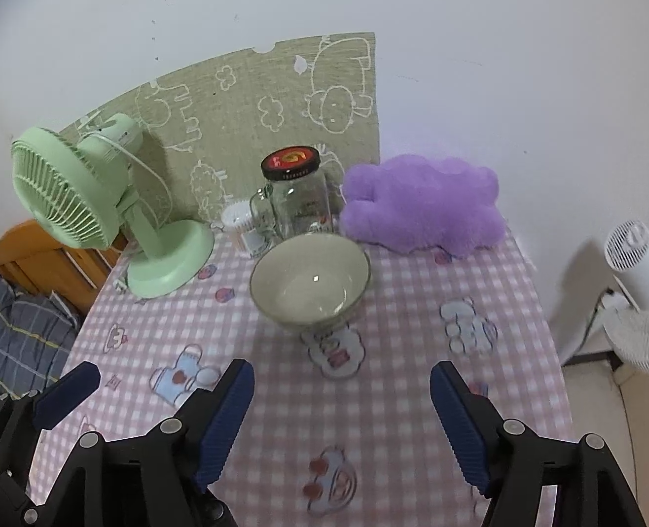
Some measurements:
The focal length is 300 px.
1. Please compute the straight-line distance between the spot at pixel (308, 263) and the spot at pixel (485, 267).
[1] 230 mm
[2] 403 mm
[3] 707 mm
[1]
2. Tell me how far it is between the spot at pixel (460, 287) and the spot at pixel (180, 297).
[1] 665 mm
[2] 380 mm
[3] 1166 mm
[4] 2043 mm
[2]
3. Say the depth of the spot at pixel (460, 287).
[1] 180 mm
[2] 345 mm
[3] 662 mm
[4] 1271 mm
[2]
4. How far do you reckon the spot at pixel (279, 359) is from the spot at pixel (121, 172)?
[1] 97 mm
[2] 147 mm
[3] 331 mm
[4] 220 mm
[3]
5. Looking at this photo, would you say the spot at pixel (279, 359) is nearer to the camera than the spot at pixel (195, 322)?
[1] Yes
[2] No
[1]
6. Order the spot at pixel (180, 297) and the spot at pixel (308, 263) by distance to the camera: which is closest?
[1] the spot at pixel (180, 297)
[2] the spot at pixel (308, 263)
[2]
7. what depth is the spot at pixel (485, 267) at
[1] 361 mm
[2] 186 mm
[1]
